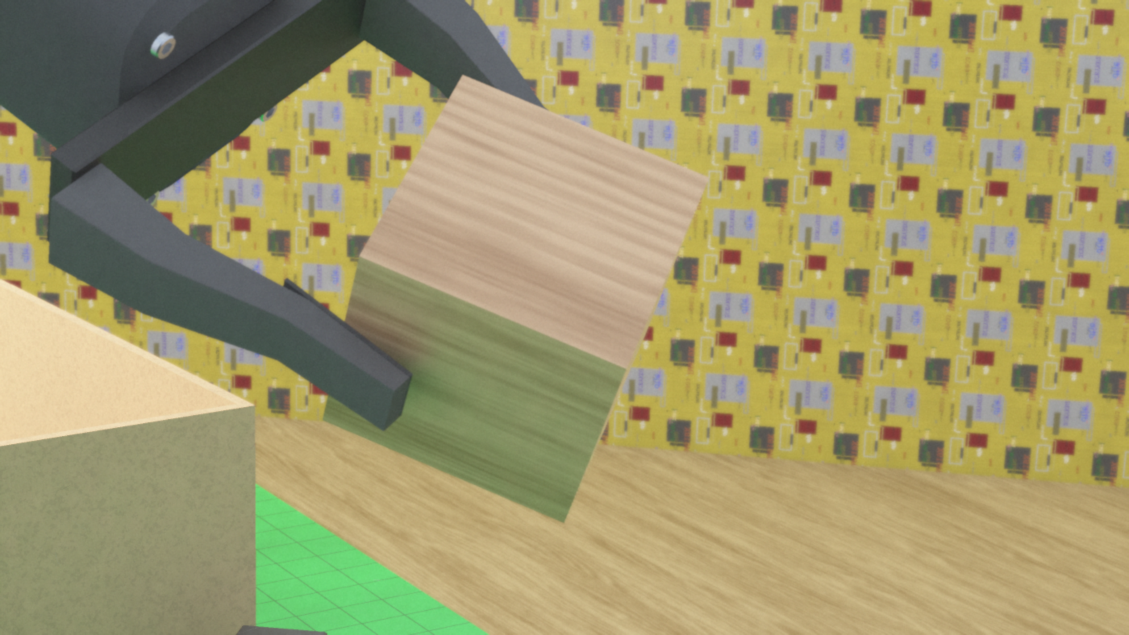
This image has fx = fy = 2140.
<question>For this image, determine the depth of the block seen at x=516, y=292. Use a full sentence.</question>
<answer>From where the picture was taken, the block seen at x=516, y=292 is about 1.2 feet away.</answer>
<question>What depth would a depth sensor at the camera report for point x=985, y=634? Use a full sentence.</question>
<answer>The estimated depth of point x=985, y=634 from the camera is 11.3 feet.</answer>
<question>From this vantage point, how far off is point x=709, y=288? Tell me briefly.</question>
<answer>Judging by eye, point x=709, y=288 is 14.0 feet from the camera.</answer>
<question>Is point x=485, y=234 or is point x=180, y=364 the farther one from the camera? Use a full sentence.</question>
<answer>As for point x=485, y=234 and point x=180, y=364, the farther away is point x=180, y=364.</answer>
